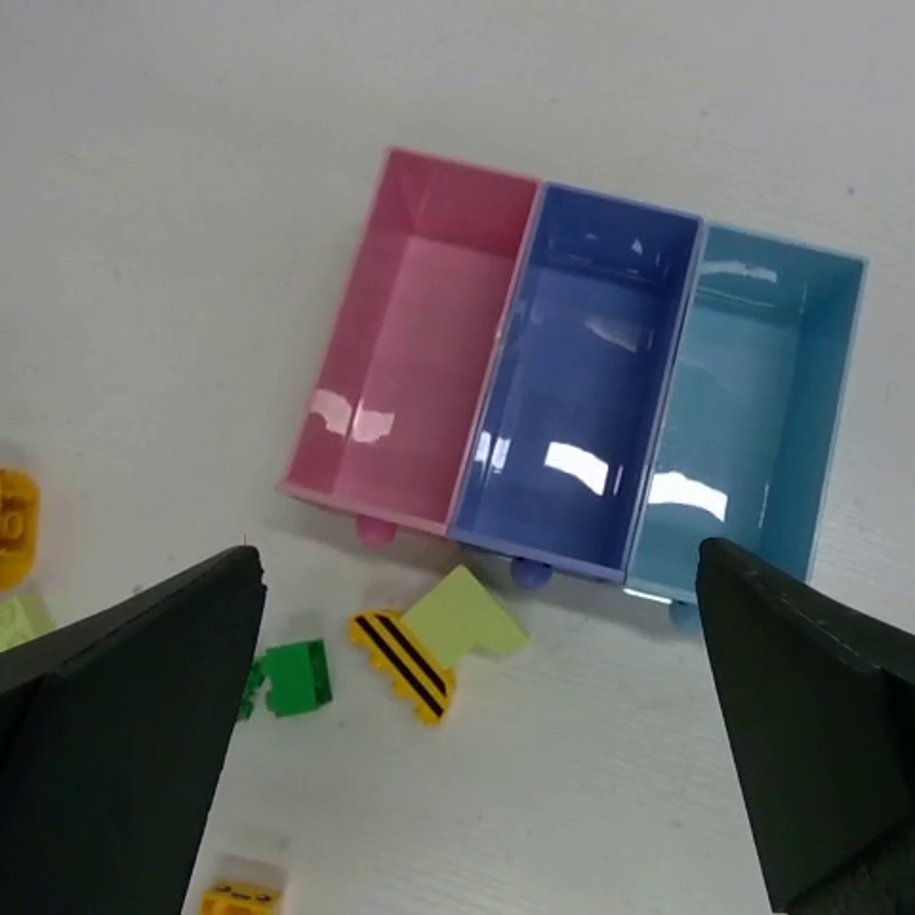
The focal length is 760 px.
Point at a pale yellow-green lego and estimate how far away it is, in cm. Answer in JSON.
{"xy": [20, 618], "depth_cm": 36.0}
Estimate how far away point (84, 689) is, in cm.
8.7
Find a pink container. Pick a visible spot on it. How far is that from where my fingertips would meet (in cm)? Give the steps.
Where the fingertips would meet: at (478, 560), depth: about 14.9 cm
Pink container: at (380, 452), depth: about 38.7 cm
Forward = object depth - fingertip depth = 38.7 - 14.9 = 23.8 cm
Right of the fingertips: about -5.9 cm
Down from the fingertips: about -2.4 cm
Total distance = sqrt(forward^2 + right^2 + down^2) = sqrt(23.8^2 + (-5.9)^2 + (-2.4)^2) = 24.6 cm
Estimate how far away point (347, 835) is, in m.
0.36
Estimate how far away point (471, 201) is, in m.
0.37
